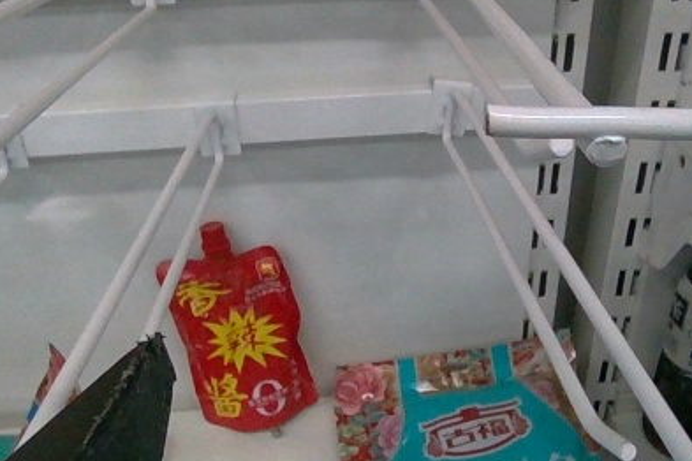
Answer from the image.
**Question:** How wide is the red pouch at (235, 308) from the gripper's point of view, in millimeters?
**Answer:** 89mm

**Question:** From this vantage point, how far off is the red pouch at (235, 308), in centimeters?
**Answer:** 52.7cm

